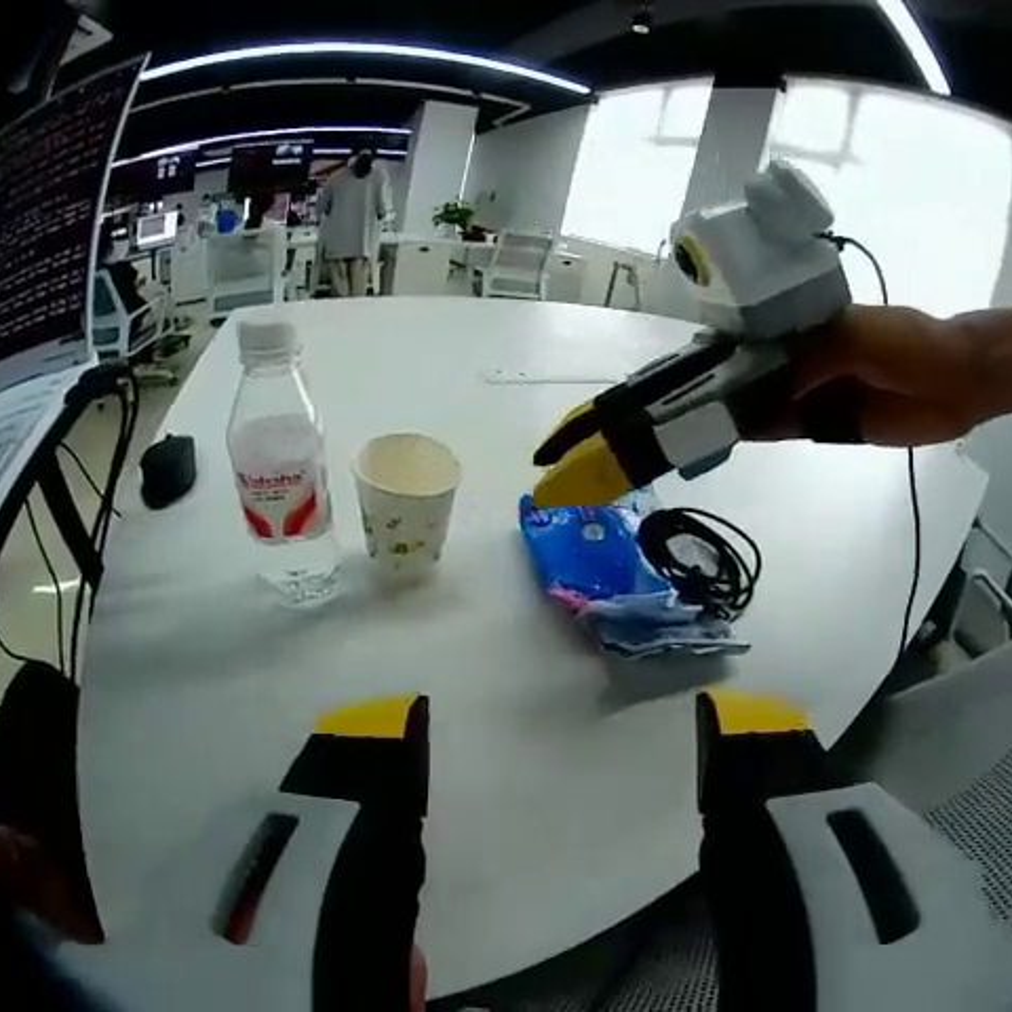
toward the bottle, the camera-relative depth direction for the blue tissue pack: closer
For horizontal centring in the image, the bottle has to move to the right.
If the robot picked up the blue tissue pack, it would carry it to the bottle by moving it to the left in the frame.
